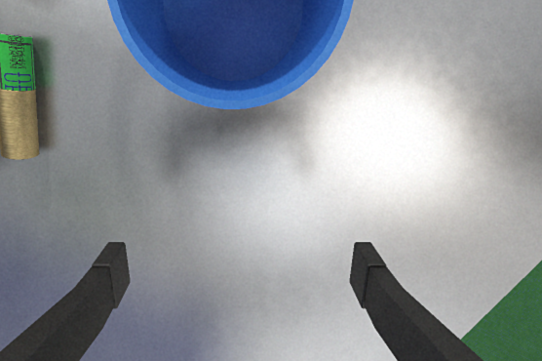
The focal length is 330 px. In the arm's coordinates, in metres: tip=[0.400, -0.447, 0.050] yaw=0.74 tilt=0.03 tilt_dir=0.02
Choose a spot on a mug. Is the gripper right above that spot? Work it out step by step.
Mug: pixel (229, 9)
Spot straight below the gripper: (239, 200)
Gap right in the image ≈ -0.005 m
Gap up in the image ≈ 0.112 m
Image right, in the arm's axes = (cos(yaw), sin(yaw)) = (cos(0.74), sin(0.74)) = (0.738, 0.674)
Image up, in the arm's axes = (-sin(yaw), cos(yaw)) = (-0.674, 0.738)
Move = gap right × image right + gap up × image up = -0.005 × (0.738, 0.674) + 0.112 × (-0.674, 0.738) = (-0.079, 0.079) m
New position = tip + move = (0.400, -0.447) + (-0.079, 0.079) = (0.321, -0.368) m
Length of the move = √((-0.079)² + 0.079²) = 0.112 m
Lined up (within 0.02 m)? 0.112 ≥ 0.02, so no
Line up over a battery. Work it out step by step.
Battery: pixel (15, 94)
Spot straight below the gripper: (239, 200)
Gap right in the image ≈ -0.116 m
Gap up in the image ≈ 0.070 m
Image right, in the arm's axes = (cos(yaw), sin(yaw)) = (cos(0.74), sin(0.74)) = (0.738, 0.674)
Image up, in the arm's axes = (-sin(yaw), cos(yaw)) = (-0.674, 0.738)
Move = gap right × image right + gap up × image up = -0.116 × (0.738, 0.674) + 0.070 × (-0.674, 0.738) = (-0.133, -0.027) m
New position = tip + move = (0.400, -0.447) + (-0.133, -0.027) = (0.267, -0.474) m
Length of the move = √((-0.133)² + (-0.027)²) = 0.136 m
Lined up already (within 0.02 m)? 0.136 ≥ 0.02, so no
